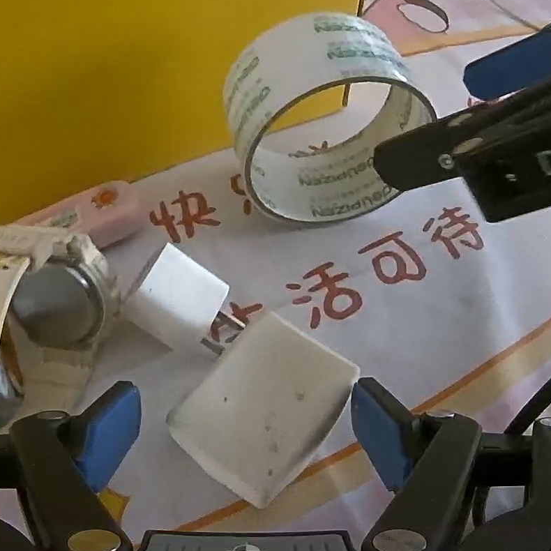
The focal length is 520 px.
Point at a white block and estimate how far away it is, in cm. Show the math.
Location: (175, 300)
Endpoints: (139, 274), (212, 323)
Span in pixels = √((212 − 139)² + (323 − 274)²) = 88 px
Physical span ≈ 2.9 cm
Distance = focal length × physical span ÷ span in pixels = 520 × 2.9 ÷ 88 = 17.1 cm
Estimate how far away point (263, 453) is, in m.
0.15
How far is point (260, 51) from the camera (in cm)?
18.5
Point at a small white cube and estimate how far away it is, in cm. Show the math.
Location: (256, 420)
Endpoints: (217, 362), (315, 449)
Span in pixels = √((315 − 217)² + (449 − 362)²) = 131 px
Physical span ≈ 4.0 cm
Distance = focal length × physical span ÷ span in pixels = 520 × 4.0 ÷ 131 = 15.9 cm
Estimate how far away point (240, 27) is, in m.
0.20
